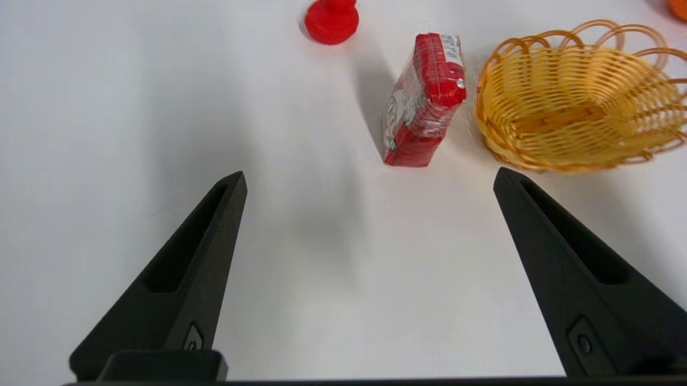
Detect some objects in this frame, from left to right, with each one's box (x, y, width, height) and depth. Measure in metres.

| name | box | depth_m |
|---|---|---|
| red plastic object | [304, 0, 55, 44] | 0.293 |
| red plastic object | [384, 33, 82, 134] | 0.199 |
| yellow wicker basket | [476, 20, 211, 152] | 0.291 |

